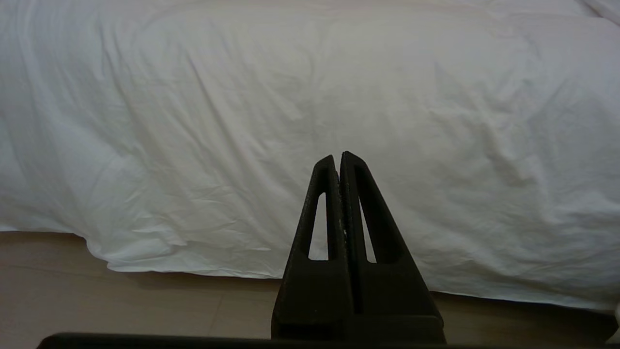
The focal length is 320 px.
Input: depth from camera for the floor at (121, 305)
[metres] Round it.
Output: 0.75 m, roughly.
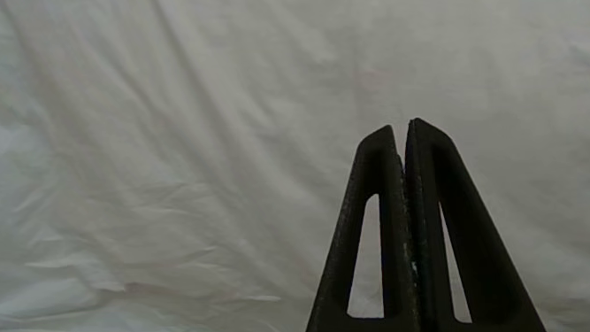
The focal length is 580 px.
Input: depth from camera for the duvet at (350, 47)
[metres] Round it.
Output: 0.47 m, roughly.
